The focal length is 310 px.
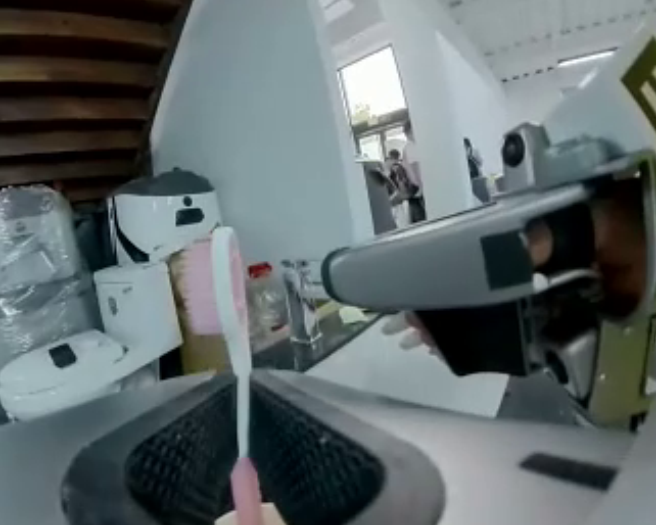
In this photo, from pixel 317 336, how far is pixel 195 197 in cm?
111.3

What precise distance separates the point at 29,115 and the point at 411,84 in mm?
2401

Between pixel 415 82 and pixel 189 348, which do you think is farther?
pixel 415 82

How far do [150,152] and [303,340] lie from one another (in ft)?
7.636

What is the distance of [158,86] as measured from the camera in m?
1.633

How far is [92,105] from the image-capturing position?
144.5 centimetres

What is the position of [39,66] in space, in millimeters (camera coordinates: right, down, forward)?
(-1557, -1085, 998)

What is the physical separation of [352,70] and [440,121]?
251.45 inches

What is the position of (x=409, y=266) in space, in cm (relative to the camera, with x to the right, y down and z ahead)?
(3.3, 0.2, 12.8)

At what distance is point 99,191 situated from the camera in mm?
1991

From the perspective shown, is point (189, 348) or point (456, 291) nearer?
point (456, 291)

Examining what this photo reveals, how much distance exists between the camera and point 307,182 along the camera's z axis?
135.0cm

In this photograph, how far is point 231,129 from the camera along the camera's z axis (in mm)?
1536

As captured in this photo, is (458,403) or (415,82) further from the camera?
(415,82)

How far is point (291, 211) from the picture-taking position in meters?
1.449

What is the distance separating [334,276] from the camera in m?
0.143

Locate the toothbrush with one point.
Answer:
(248,497)

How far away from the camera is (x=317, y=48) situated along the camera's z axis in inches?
44.00
